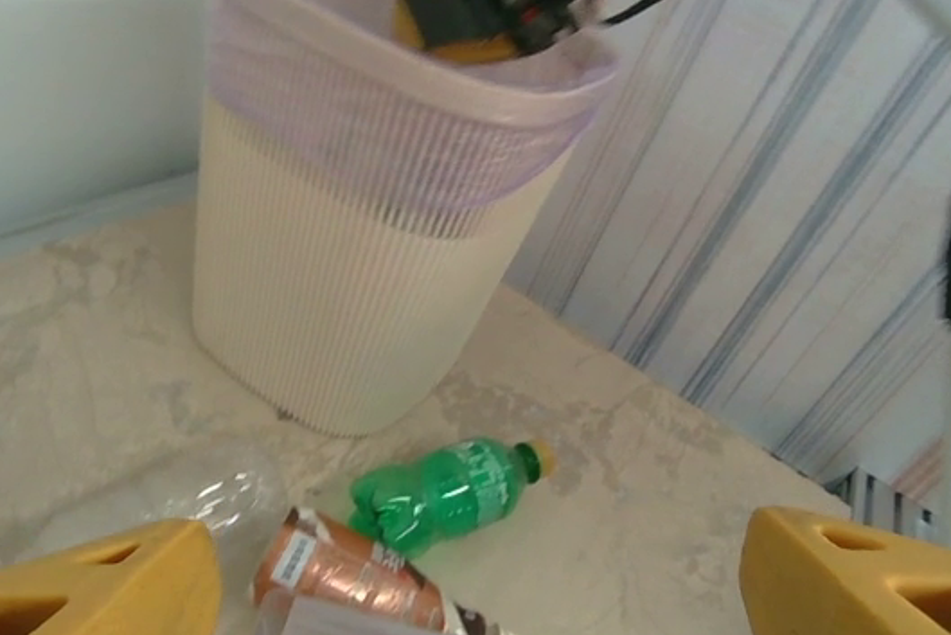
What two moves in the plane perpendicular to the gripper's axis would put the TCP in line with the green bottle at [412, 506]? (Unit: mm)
left by 38, down by 248
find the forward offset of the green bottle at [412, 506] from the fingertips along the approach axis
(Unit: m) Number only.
0.268
